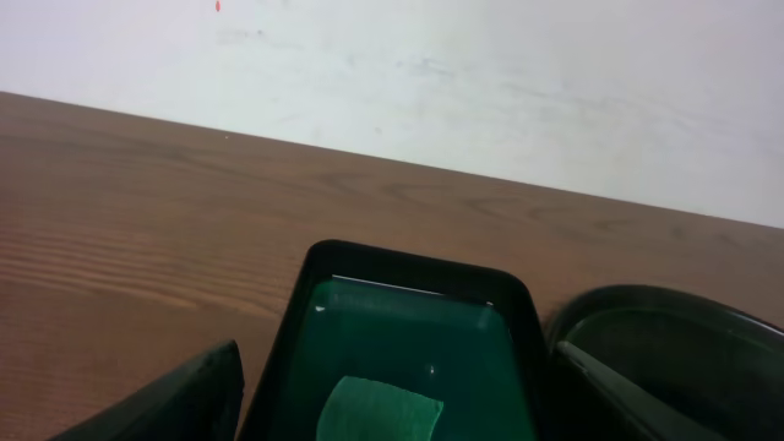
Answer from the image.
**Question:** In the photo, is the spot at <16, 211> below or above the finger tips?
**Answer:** Above

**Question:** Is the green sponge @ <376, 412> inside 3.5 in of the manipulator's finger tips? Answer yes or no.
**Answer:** No

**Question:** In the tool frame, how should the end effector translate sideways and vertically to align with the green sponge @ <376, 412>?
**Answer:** 0.4 in to the left, then 5.0 in down

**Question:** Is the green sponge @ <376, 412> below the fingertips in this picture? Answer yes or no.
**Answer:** Yes

